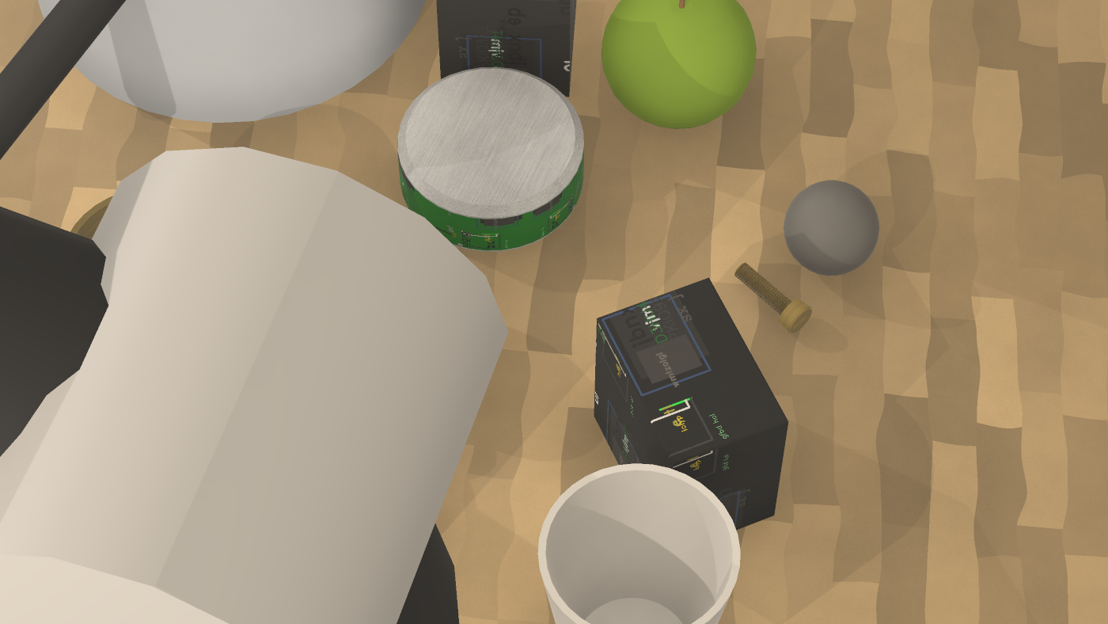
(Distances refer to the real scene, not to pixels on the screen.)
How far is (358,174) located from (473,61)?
0.248 feet

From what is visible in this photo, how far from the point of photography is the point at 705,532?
3.417 ft

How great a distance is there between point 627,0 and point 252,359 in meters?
0.736

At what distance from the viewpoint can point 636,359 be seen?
3.524ft

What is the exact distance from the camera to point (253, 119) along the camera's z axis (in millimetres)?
1239

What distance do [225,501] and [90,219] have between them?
0.640 meters

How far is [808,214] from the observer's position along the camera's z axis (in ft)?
3.822

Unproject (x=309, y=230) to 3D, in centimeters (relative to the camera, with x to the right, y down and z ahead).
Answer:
(-4.7, -1.6, 51.0)

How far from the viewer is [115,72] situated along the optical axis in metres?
1.227

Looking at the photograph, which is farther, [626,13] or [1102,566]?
[626,13]

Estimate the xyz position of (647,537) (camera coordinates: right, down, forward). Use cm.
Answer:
(3.8, 9.1, 106.7)

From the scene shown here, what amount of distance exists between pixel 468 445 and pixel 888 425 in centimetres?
18.4

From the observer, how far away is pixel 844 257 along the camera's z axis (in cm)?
116.6

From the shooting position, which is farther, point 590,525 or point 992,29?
point 992,29

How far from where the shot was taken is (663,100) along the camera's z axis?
119.7 centimetres

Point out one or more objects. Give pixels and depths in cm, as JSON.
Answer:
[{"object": "ball", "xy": [831, 227], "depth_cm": 116.1}, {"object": "bolt", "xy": [775, 299], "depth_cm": 117.4}]

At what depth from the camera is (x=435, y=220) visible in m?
1.189

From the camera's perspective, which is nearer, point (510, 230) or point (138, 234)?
point (138, 234)
